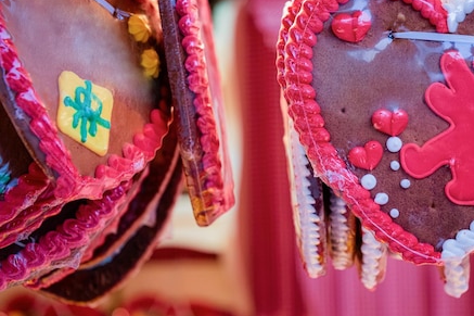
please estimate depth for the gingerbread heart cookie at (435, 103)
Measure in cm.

65.2 centimeters

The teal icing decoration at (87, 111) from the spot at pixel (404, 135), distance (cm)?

16.8 centimeters

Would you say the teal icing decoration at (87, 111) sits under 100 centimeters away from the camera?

yes

